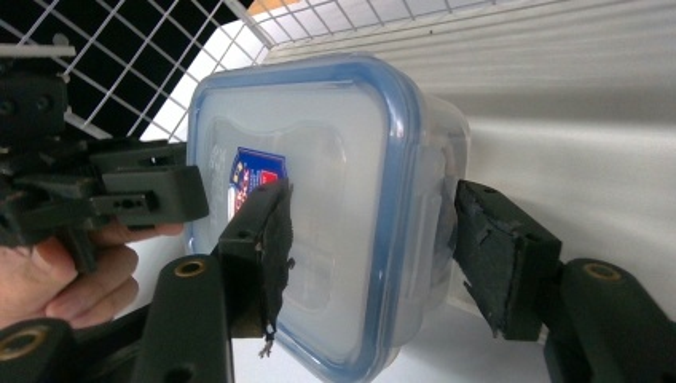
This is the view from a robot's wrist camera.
* **the container seen at 319,144 distance from viewpoint:** 3.6in
* **point-to-point distance the container seen at 319,144–the point at 254,173:** 1.8in
* **closer to viewer the point at 404,367 vs the point at 447,18:** The point at 404,367
* **more distant: the point at 90,297 or the point at 271,98:** The point at 90,297
